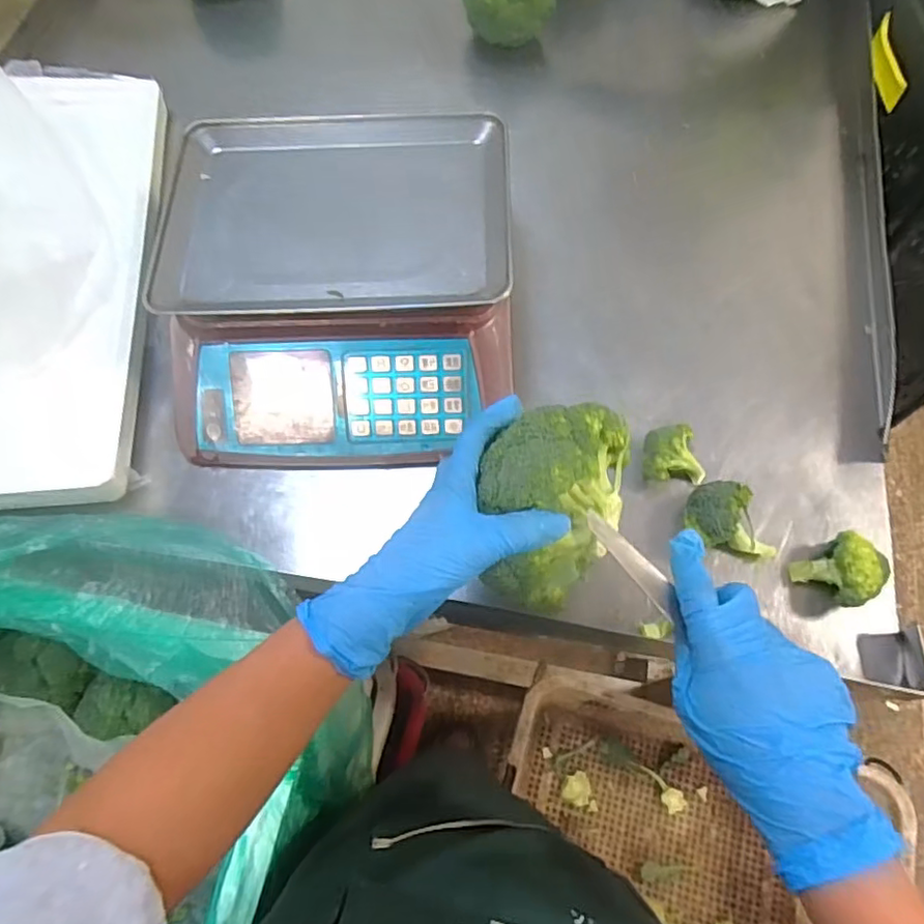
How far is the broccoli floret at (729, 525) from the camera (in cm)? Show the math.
Opposite edges: (691, 492), (774, 556)
Physical span ≈ 9.0 cm
Span in pixels = sqrt((774 - 691)^2 + (556 - 492)^2) = 105 px
Focal length ≈ 630 px
Distance from the camera = focal length * physical span / span in pixels = 630 * 9.0 / 105 = 54.0 cm
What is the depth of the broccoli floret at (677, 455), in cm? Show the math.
Opposite edges: (642, 471), (705, 471)
Physical span ≈ 5.8 cm
Span in pixels = 705 - 642 = 63 px
Distance from the camera = focal length * physical span / span in pixels = 630 * 5.8 / 63 = 58.0 cm
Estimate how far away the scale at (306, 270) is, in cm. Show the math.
Opposite edges: (145, 293), (511, 293)
Physical span ≈ 36.3 cm
Span in pixels = 511 - 145 = 366 px
Distance from the camera = focal length * physical span / span in pixels = 630 * 36.3 / 366 = 62.5 cm
